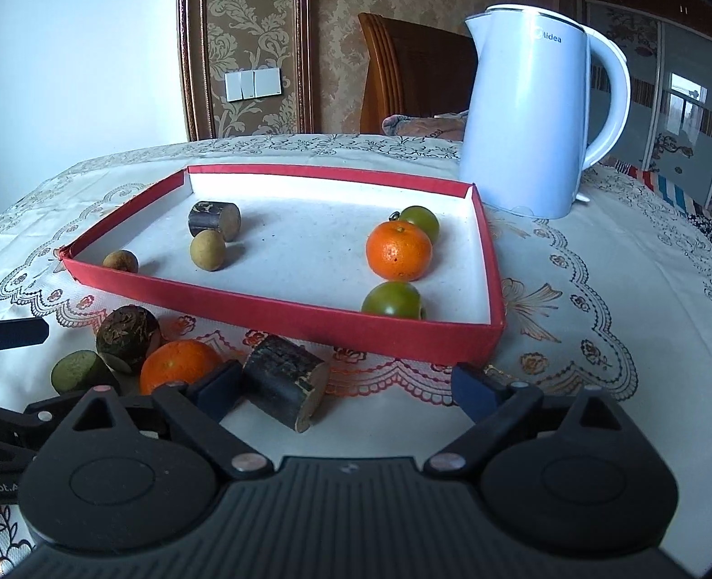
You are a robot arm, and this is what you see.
which of the spot at (x=608, y=277) and the spot at pixel (x=133, y=373) does the camera see from farther away
Answer: The spot at (x=608, y=277).
farther from camera: the red tray at (x=286, y=315) or the spot at pixel (x=490, y=153)?
Answer: The spot at pixel (x=490, y=153).
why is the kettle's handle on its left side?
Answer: It's on the right side.
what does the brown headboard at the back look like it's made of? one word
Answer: Wood
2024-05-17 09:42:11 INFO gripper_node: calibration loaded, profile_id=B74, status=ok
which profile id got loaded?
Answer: B74
Quick one: depth of the spot at pixel (x=392, y=324)?
Answer: Approximately 155 millimeters.
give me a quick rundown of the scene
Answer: A gripper faces a table with a patterned white cloth, holding a shallow white box with a red rim and a pale kettle behind it. Orange and green fruits, small brown round items and dark-skinned cut pieces sit in and in front of the box. A wooden headboard, patterned wallpaper and a wall switch panel are in the background.
